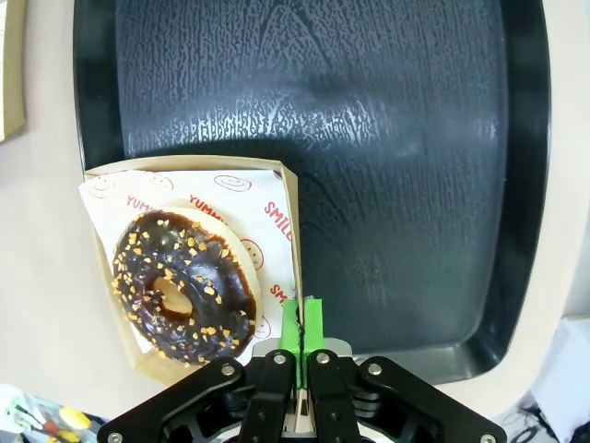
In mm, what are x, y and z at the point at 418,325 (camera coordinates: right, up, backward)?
(92, -72, -231)

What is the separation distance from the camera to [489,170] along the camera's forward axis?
19.0 centimetres

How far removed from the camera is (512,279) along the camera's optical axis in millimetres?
200

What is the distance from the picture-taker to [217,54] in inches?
6.82

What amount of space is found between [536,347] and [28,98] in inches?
19.44

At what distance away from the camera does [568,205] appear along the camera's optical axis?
19.9 cm

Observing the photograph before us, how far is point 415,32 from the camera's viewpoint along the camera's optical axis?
0.538 feet

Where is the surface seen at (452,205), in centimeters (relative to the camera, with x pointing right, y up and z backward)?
(10.0, 1.5, -19.9)

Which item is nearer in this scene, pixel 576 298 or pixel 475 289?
pixel 475 289

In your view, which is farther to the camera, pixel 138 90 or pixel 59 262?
pixel 59 262

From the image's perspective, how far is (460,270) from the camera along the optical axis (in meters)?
0.215

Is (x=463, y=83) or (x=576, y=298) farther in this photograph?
(x=576, y=298)

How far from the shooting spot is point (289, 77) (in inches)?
6.97

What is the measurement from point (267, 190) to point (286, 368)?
0.247ft

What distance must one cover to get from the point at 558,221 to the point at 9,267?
0.489 m

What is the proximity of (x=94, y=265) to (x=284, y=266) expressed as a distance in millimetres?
174

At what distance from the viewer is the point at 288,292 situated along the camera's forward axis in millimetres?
157
